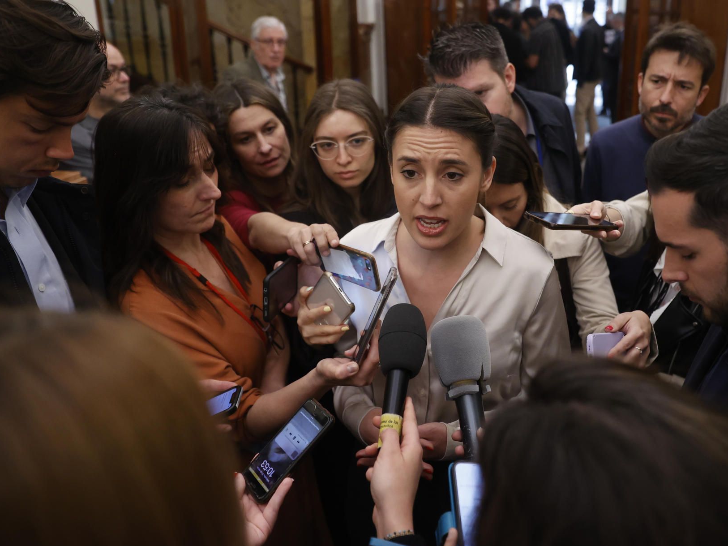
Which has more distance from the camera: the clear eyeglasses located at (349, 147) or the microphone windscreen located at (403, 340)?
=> The clear eyeglasses.
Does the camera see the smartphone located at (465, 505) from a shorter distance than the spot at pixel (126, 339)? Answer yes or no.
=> No.
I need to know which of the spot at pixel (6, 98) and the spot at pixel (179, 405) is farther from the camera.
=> The spot at pixel (6, 98).
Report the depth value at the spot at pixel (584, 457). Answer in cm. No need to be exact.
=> Approx. 78 centimeters.
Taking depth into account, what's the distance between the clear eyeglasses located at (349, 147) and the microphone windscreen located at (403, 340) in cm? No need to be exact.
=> Approx. 75 centimeters.
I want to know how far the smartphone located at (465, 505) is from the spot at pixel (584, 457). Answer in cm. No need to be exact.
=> Approx. 23 centimeters.
